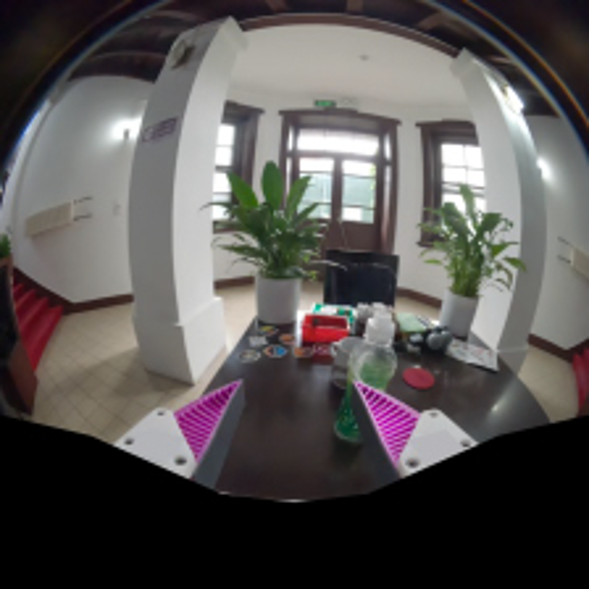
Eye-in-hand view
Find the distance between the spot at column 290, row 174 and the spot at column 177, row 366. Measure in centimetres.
330.9
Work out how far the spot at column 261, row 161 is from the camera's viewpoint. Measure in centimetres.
321.4
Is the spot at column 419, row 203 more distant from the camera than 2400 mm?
yep
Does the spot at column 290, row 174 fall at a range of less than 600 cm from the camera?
yep
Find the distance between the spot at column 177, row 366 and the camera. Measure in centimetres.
136.0
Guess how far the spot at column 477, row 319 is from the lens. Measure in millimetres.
1281
